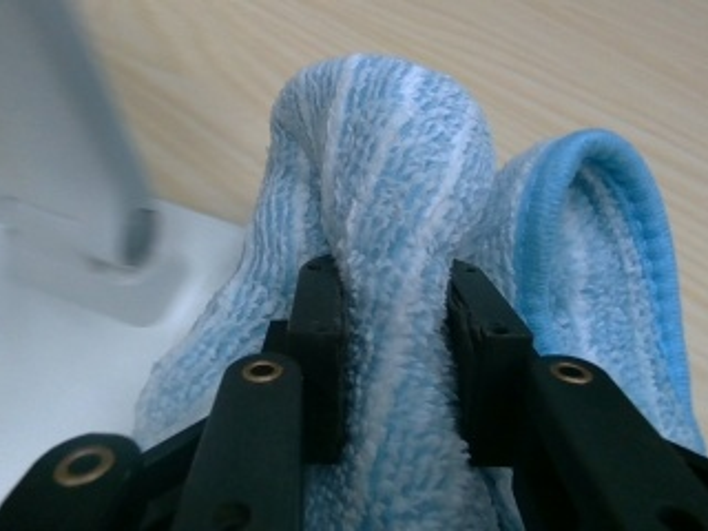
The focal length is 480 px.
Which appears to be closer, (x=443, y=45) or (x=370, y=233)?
(x=370, y=233)

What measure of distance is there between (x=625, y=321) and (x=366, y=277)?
0.203ft

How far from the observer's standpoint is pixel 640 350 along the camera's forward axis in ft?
0.354

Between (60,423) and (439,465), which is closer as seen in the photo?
(439,465)

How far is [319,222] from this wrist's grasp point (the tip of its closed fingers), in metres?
0.024

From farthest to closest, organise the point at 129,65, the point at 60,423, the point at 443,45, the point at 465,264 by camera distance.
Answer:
the point at 443,45 > the point at 129,65 > the point at 60,423 > the point at 465,264

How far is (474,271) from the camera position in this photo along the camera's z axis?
0.093 m

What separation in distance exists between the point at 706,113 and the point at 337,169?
0.212 m

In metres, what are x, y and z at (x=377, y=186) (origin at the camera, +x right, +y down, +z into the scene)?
(0.004, -0.015, 0.090)

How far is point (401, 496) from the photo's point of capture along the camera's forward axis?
75 mm

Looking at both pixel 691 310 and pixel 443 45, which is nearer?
pixel 691 310

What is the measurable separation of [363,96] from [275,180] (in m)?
0.032

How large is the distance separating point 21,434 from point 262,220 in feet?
0.266

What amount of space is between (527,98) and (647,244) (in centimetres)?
12.7

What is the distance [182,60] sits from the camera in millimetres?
206

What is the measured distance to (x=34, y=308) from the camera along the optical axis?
0.136m

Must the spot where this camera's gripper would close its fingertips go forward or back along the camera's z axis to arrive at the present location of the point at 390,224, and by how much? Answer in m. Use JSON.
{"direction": "back", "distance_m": 0.024}

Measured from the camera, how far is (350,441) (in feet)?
0.261

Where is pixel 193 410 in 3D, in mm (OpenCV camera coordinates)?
(-31, 28, 91)

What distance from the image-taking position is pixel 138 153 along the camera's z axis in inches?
6.81

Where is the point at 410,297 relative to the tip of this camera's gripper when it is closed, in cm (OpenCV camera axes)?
(0.3, -0.3, -2.7)

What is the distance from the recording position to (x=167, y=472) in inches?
2.46

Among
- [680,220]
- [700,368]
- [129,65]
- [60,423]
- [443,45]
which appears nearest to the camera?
[60,423]

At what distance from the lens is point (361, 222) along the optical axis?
0.294 feet

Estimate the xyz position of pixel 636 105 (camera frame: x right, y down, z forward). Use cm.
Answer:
(12.7, -7.2, 21.8)

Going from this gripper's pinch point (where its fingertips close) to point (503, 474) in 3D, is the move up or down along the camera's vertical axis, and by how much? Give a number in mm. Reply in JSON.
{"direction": "down", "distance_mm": 26}

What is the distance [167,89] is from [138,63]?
23 millimetres
